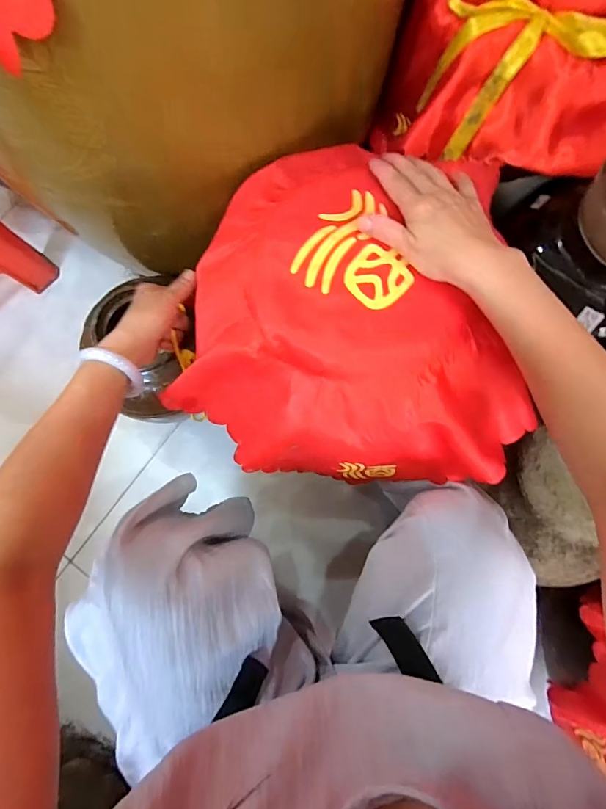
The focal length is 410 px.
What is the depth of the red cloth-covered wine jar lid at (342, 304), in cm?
40.0
